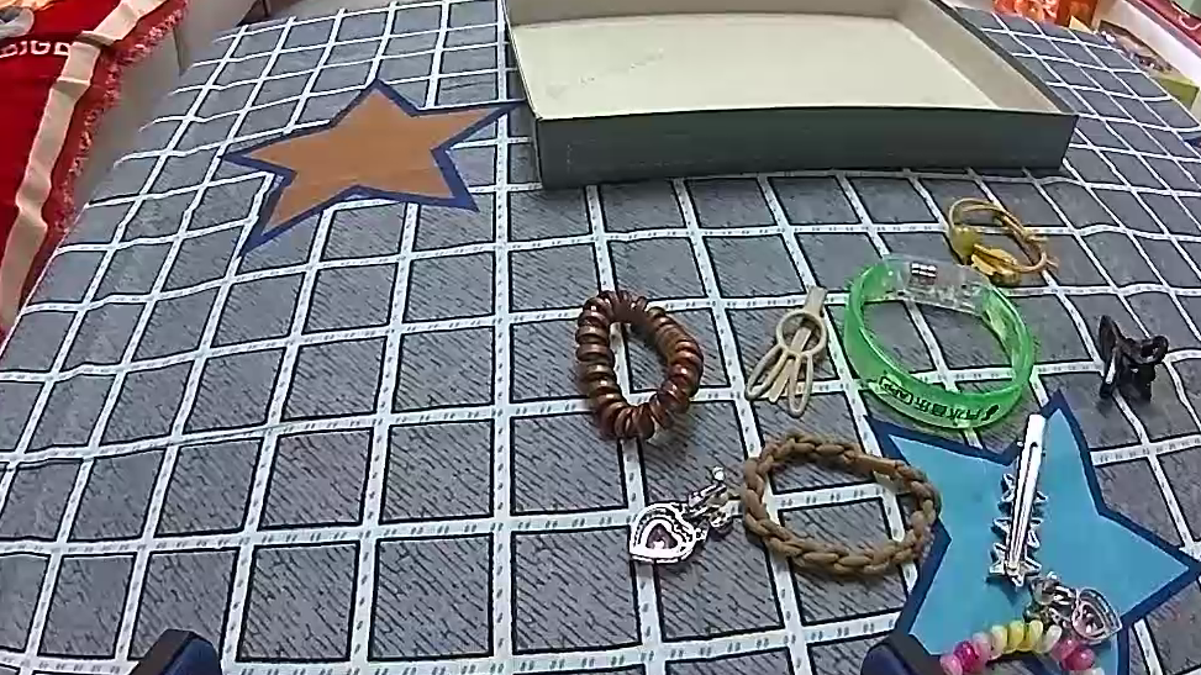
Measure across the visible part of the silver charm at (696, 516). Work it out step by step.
Real size ≈ 3.5 cm
Endpoints: (628, 553), (735, 496)
Size in the image = √((735 − 628)² + (553 − 496)²) = 121 px
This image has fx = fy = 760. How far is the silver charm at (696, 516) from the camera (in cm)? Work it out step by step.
Depth = focal length × real size / size in the image = 760 × 3.5 / 121 = 22.0 cm
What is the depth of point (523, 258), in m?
0.295
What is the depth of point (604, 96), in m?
0.371
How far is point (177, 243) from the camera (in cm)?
32.8
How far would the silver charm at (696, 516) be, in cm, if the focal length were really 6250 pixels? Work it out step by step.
Depth = focal length × real size / size in the image = 6250 × 3.5 / 121 = 180.8 cm
